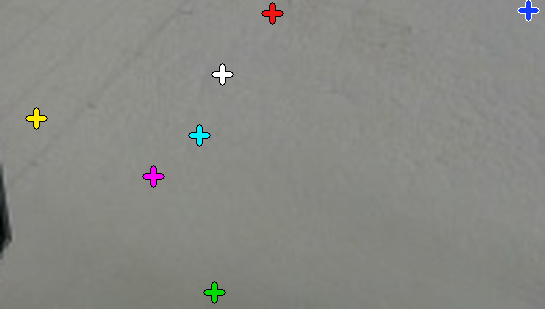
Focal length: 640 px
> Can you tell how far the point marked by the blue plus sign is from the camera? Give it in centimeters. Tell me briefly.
Around 19.9 centimeters.
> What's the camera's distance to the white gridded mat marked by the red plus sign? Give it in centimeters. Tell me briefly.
20.2 centimeters.
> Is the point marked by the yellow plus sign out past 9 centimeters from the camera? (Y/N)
Y
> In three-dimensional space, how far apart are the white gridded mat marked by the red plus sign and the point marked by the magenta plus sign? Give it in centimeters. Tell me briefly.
Roughly 7.2 centimeters.
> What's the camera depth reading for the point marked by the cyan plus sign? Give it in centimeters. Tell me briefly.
17.1 centimeters from the camera.
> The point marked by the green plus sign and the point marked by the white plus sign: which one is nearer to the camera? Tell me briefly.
It looks like the point marked by the green plus sign is nearer.
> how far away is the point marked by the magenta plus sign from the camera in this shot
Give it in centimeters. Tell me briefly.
Estimated at 16.2 centimeters.
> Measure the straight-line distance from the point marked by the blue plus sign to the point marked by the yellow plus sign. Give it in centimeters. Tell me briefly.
Estimated: 15.3 centimeters.
